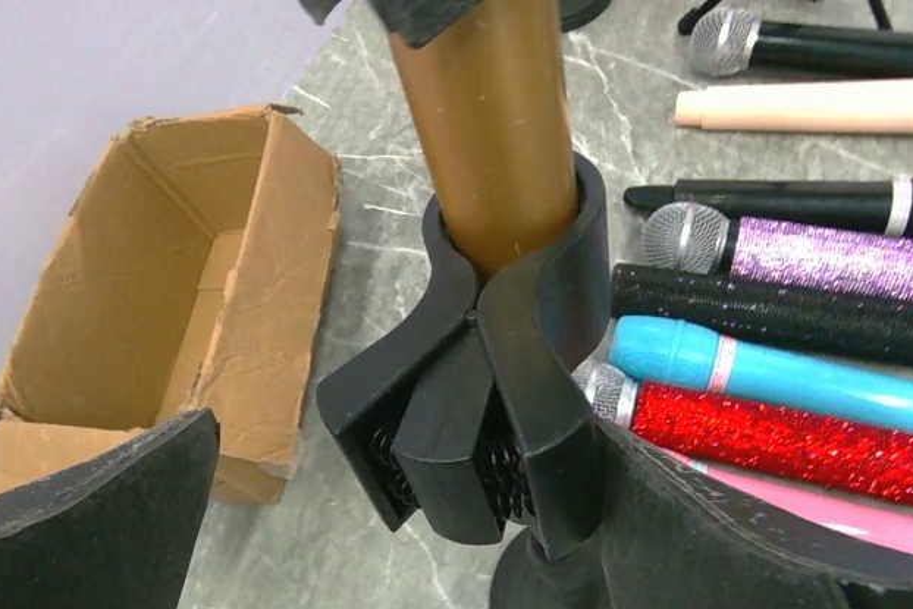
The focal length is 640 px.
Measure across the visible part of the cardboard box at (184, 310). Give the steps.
True size ≈ 19.3 cm
Endpoints: (39, 284), (315, 335)
Size in pixels = √((315 − 39)² + (335 − 284)²) = 281 px
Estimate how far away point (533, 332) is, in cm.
12.3
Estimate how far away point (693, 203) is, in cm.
43.9
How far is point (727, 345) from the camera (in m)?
0.379
